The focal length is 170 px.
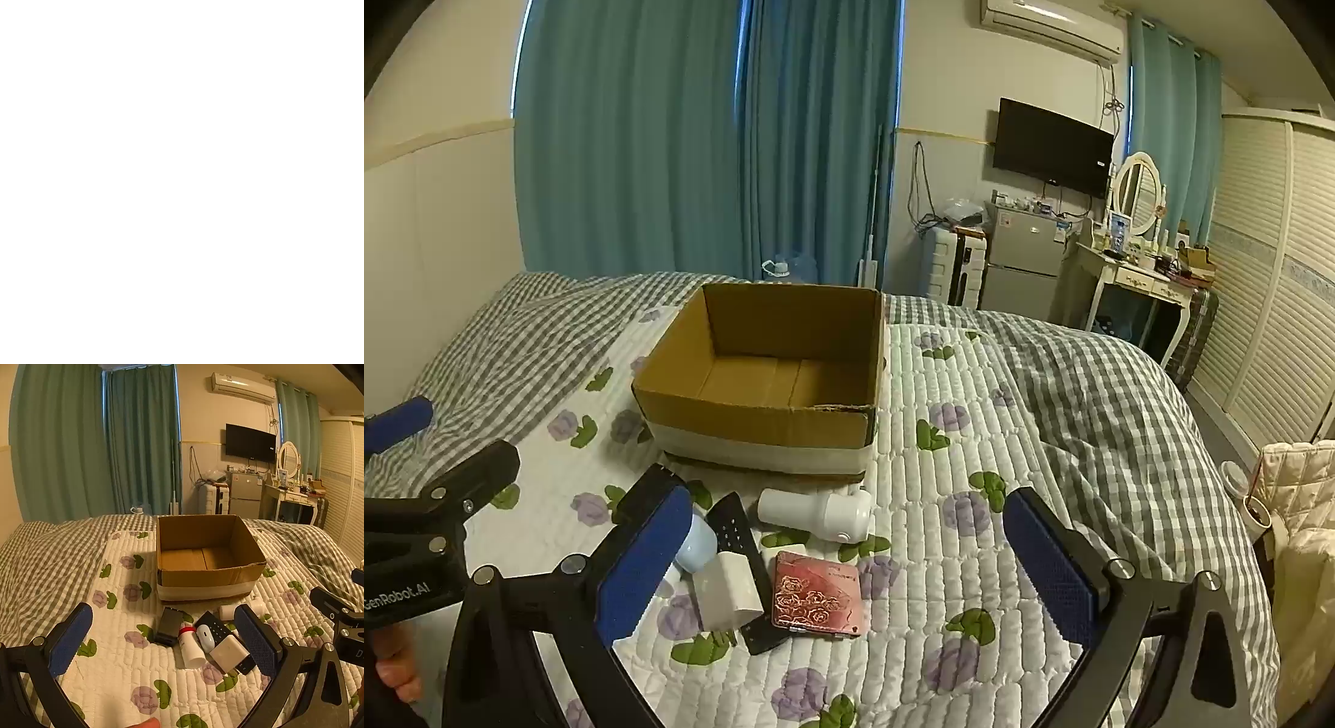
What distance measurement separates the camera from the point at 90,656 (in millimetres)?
195

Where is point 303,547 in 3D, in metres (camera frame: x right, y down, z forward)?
(0.371, -0.001, 0.427)

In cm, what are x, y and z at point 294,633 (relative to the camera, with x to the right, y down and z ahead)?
(23.9, 17.2, 26.5)

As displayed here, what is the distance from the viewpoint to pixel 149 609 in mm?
340

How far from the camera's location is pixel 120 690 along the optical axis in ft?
0.565

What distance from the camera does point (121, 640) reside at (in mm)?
248

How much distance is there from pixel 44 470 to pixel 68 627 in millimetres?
1257

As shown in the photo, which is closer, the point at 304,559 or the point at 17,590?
the point at 17,590

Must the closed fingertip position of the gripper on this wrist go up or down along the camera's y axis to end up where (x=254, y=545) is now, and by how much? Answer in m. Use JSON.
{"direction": "up", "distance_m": 0.045}

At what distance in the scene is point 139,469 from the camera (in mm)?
2072

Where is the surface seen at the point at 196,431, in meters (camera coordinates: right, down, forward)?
(0.220, -1.456, 1.844)

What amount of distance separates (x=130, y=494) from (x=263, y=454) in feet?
6.249

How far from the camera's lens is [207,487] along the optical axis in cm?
177.6

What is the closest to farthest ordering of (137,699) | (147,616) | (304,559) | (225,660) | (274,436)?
(137,699) → (225,660) → (147,616) → (304,559) → (274,436)

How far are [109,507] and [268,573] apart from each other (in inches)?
81.09

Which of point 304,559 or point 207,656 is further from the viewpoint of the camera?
point 304,559

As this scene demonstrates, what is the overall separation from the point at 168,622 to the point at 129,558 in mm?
221

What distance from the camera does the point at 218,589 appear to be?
0.327 metres

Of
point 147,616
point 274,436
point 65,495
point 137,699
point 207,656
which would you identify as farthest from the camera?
point 274,436

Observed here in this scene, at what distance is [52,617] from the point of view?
0.200 m

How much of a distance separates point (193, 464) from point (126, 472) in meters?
0.880

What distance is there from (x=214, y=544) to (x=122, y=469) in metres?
2.030

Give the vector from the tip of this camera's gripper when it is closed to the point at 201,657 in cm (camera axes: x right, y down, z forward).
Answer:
(5.0, 13.3, 10.6)

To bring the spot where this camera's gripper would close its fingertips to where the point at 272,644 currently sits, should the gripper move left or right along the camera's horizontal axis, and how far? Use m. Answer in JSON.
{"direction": "right", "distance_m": 0.060}

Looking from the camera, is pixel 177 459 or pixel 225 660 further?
pixel 177 459

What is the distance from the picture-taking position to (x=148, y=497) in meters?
2.260

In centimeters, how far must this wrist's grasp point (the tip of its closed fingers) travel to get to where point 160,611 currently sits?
23.8
